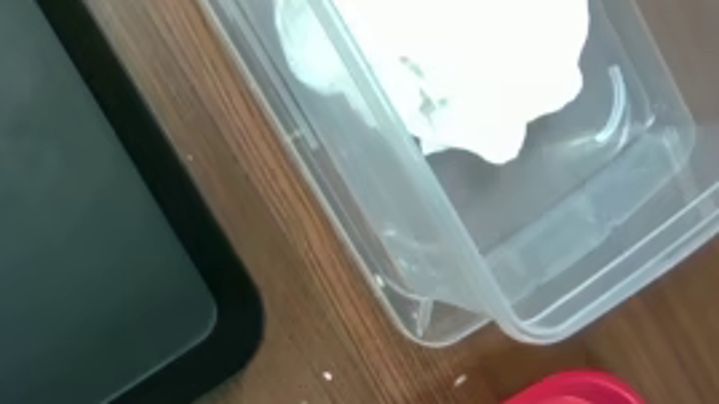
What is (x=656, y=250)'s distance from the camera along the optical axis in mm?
326

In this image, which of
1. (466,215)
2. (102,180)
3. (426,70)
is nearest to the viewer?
(102,180)

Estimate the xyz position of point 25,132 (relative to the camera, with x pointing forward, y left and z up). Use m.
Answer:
(0.337, 0.134, 0.028)

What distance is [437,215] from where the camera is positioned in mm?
296

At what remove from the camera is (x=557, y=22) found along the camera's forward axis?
1.255 feet

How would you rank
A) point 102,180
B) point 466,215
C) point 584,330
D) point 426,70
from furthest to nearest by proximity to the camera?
point 584,330, point 466,215, point 426,70, point 102,180

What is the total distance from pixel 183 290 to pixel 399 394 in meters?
0.111

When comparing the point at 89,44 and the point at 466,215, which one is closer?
the point at 89,44

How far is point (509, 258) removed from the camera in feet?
1.358

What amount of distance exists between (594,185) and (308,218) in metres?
0.146

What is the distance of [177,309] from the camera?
1.171 feet

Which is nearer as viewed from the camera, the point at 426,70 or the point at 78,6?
the point at 78,6

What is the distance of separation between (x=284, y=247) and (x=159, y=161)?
6.6 centimetres

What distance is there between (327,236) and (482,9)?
0.386 ft

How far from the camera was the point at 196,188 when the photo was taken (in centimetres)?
35.6

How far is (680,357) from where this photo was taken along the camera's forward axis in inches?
17.98

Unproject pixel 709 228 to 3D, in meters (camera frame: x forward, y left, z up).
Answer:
(0.330, -0.128, -0.010)

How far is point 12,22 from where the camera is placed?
0.337 metres

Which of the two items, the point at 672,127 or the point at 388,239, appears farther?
the point at 672,127

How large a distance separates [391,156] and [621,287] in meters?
0.096

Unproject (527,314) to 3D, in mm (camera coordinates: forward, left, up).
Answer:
(311, -59, -40)

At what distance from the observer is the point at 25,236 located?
1.102ft

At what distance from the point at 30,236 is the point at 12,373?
55 mm
